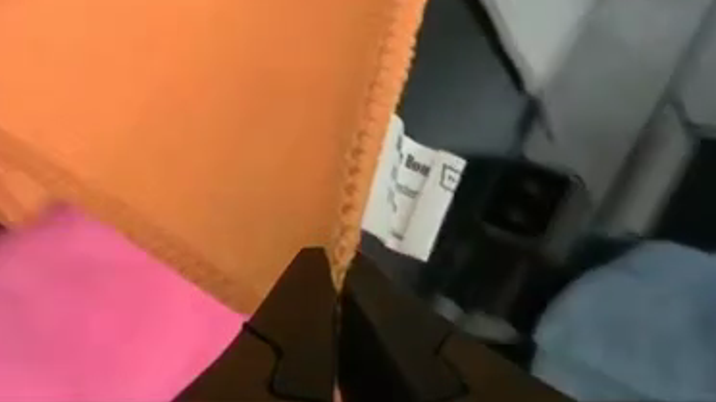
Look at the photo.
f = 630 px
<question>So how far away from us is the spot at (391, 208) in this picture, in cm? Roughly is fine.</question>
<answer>31 centimetres</answer>
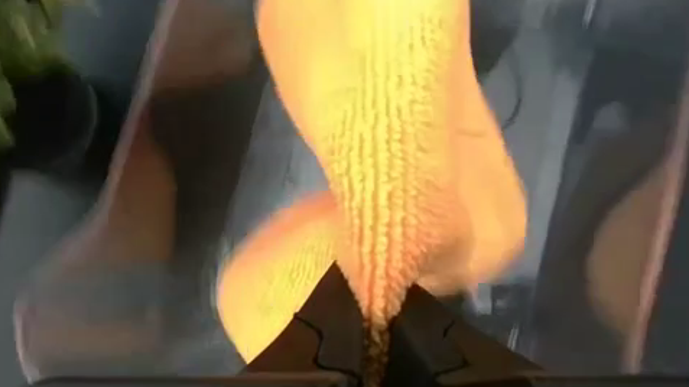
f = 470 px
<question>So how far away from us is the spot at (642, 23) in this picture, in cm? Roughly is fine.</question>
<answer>23 centimetres</answer>
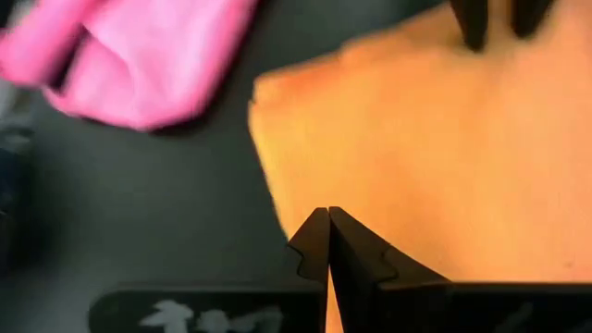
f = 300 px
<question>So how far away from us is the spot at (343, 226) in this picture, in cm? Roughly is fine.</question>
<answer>9 centimetres</answer>
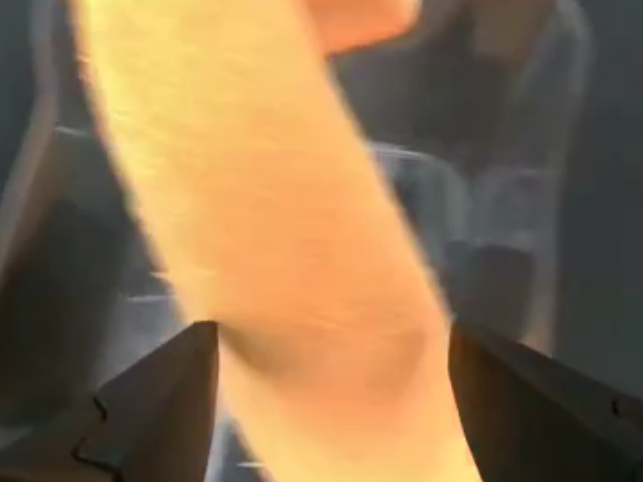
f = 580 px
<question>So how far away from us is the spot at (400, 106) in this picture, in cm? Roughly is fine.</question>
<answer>29 centimetres</answer>
